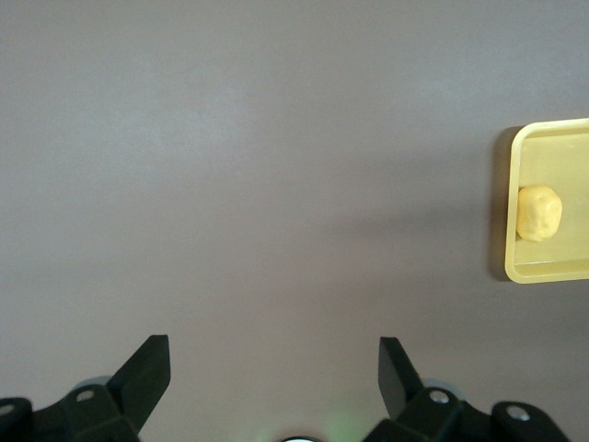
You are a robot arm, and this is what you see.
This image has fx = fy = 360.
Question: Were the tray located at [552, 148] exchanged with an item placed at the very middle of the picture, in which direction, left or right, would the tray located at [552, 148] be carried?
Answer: left

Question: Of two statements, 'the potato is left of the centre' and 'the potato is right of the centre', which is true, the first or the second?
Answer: the second

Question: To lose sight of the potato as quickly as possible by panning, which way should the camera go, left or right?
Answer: left

